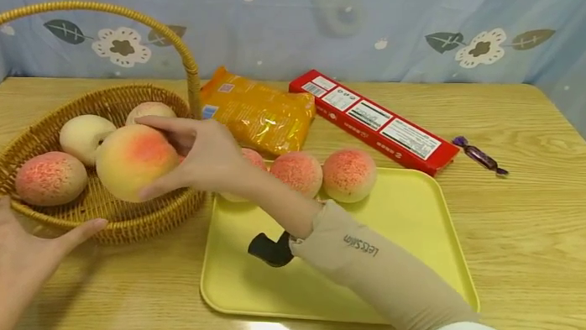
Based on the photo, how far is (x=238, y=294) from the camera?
45.2cm

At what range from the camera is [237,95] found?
0.608m

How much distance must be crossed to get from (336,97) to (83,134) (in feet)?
1.255

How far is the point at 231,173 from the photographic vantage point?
1.150 feet

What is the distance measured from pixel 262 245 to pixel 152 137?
16.2cm

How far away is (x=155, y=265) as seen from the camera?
0.468 meters

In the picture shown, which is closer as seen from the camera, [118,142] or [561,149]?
[118,142]

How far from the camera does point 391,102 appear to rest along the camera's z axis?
2.265 ft

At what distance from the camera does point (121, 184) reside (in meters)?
0.350

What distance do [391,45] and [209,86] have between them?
1.033 ft

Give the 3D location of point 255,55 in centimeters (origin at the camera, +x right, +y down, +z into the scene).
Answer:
(-6.4, -20.7, 64.8)

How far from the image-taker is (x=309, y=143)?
0.601m

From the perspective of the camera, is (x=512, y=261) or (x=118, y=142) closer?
(x=118, y=142)

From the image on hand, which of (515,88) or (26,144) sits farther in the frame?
(515,88)

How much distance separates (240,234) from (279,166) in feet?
0.338

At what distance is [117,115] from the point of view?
571mm

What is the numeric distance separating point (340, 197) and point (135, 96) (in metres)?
0.332

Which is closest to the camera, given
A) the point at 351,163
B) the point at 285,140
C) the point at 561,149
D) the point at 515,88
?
the point at 351,163

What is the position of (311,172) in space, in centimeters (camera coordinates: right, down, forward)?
(2.2, 1.0, 49.4)

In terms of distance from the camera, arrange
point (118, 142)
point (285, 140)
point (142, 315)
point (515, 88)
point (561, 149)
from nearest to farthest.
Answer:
point (118, 142)
point (142, 315)
point (285, 140)
point (561, 149)
point (515, 88)

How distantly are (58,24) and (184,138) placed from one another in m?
0.374

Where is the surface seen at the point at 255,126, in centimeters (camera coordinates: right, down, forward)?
(-5.6, -6.4, 57.9)

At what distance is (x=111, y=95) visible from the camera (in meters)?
0.540
